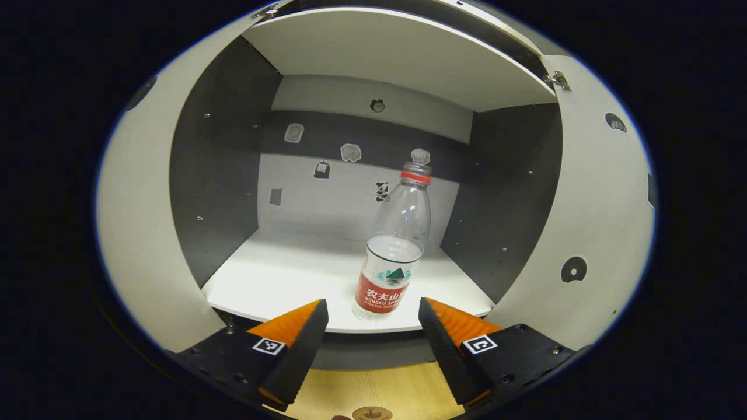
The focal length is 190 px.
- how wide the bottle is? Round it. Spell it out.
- Two inches.
